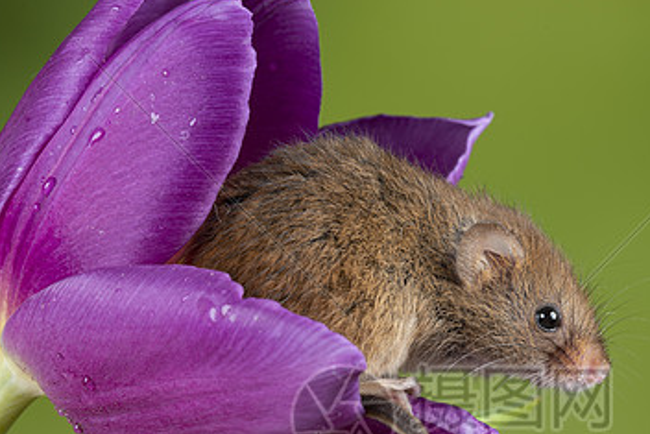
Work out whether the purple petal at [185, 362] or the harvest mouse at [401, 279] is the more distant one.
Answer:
harvest mouse
